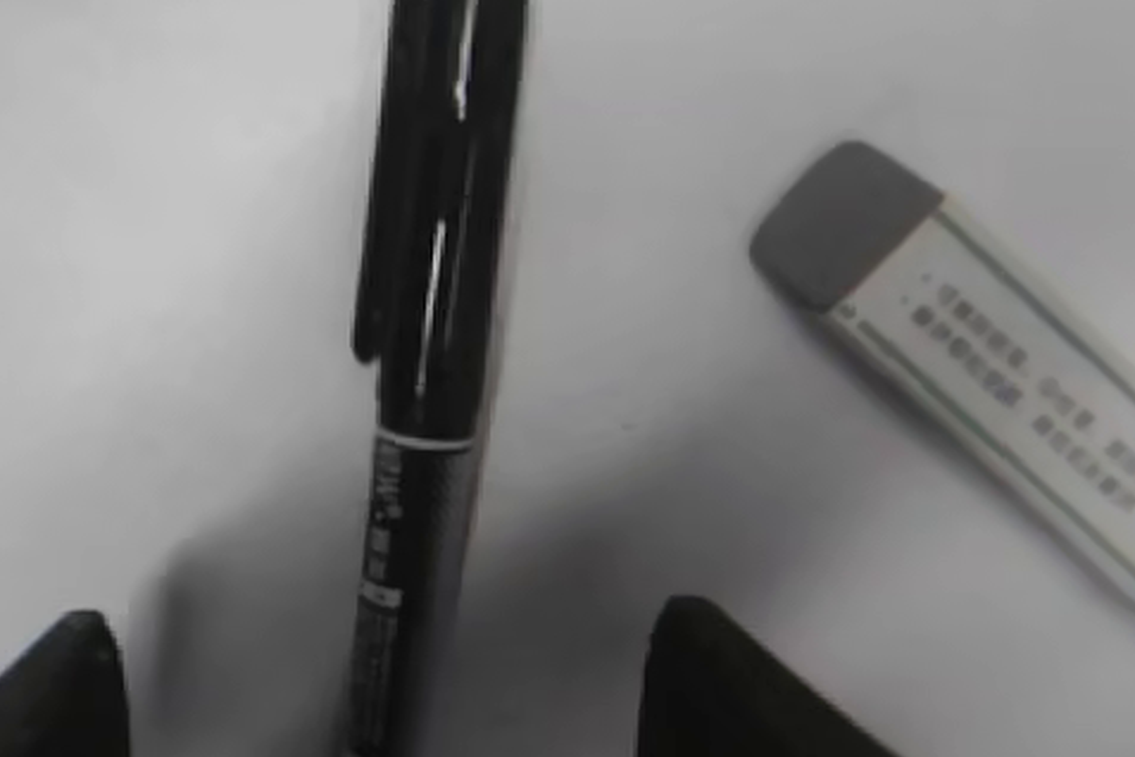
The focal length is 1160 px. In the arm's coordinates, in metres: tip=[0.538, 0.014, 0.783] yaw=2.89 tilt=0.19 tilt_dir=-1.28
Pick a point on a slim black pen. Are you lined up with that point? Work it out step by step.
Slim black pen: pixel (417, 477)
Spot straight below the gripper: (388, 701)
Error right in the image: about 0.003 m
Error up in the image: about 0.025 m
Image right, in the arm's axes = (cos(yaw), sin(yaw)) = (cos(2.89), sin(2.89)) = (-0.969, 0.249)
Image up, in the arm's axes = (-sin(yaw), cos(yaw)) = (-0.249, -0.969)
Move = error right * image right + error up * image up = 0.003 * (-0.969, 0.249) + 0.025 * (-0.249, -0.969) = (-0.009, -0.023) m
New position = tip + move = (0.538, 0.014) + (-0.009, -0.023) = (0.529, -0.009) m
Distance to move = sqrt((-0.009)^2 + (-0.023)^2) = 0.025 m
Lined up (within 0.02 m)? 0.025 >= 0.02, so no
